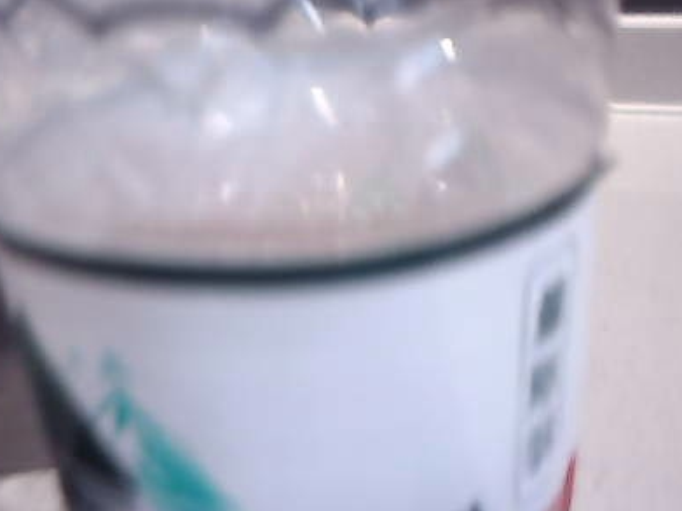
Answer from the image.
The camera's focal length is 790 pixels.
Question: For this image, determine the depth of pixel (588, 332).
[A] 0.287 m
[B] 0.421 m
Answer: [A] 0.287 m

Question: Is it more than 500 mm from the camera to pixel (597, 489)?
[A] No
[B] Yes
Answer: [A] No

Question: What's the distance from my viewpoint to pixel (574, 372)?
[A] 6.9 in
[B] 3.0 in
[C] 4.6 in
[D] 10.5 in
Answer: [D] 10.5 in

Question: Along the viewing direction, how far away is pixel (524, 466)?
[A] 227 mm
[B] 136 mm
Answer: [A] 227 mm

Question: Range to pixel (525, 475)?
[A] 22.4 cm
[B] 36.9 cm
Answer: [A] 22.4 cm

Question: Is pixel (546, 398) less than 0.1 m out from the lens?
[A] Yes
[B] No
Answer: [B] No

